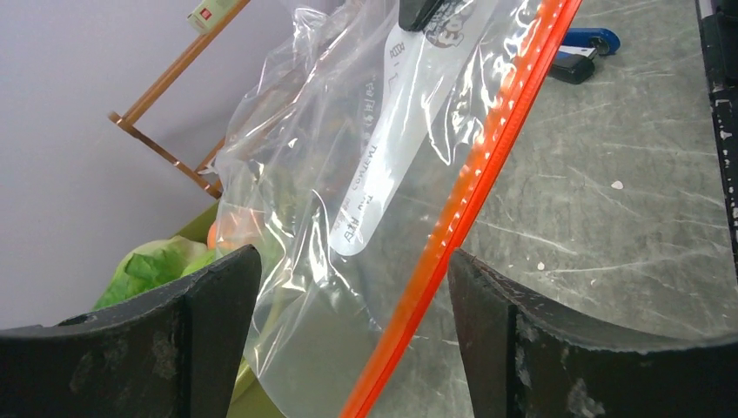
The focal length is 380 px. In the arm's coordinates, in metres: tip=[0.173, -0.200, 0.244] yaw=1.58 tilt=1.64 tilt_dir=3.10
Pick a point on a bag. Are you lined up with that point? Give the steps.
Bag: at (359, 232)
Spot straight below the gripper: (387, 284)
Gap right in the picture ≈ -0.005 m
Gap up in the picture ≈ 0.022 m
Picture right, in the arm's axes = (cos(yaw), sin(yaw)) = (cos(1.58), sin(1.58)) = (-0.009, 1.000)
Picture up, in the arm's axes = (-sin(yaw), cos(yaw)) = (-1.000, -0.009)
Move = gap right * picture right + gap up * picture up = -0.005 * (-0.009, 1.000) + 0.022 * (-1.000, -0.009) = (-0.022, -0.005) m
Goal = tip + move = (0.173, -0.200) + (-0.022, -0.005) = (0.151, -0.205) m
Length of the move = sqrt((-0.022)^2 + (-0.005)^2) = 0.023 m
Lined up (within 0.02 m)? 0.023 >= 0.02, so no
